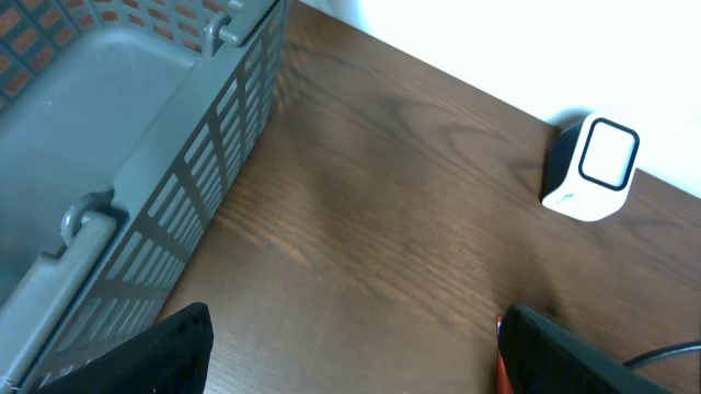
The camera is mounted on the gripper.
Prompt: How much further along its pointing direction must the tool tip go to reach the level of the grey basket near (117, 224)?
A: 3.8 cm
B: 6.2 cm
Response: B

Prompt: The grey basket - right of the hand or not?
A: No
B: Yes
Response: A

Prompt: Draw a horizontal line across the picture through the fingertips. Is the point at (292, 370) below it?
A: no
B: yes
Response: B

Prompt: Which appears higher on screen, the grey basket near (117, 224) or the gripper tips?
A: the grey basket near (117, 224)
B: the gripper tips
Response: A

